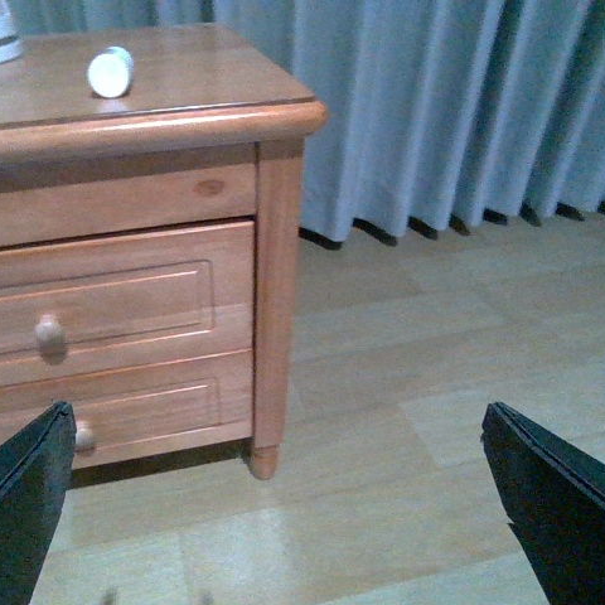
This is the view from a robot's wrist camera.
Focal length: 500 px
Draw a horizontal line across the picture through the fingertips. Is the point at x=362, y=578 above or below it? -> Below
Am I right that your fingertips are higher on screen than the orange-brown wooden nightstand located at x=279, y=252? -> No
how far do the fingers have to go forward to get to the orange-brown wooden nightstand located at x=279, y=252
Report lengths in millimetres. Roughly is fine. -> Approx. 339 mm
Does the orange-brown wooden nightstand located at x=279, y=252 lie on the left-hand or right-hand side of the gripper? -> Right
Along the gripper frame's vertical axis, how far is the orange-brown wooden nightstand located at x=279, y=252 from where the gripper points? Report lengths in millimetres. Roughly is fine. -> 113 mm down
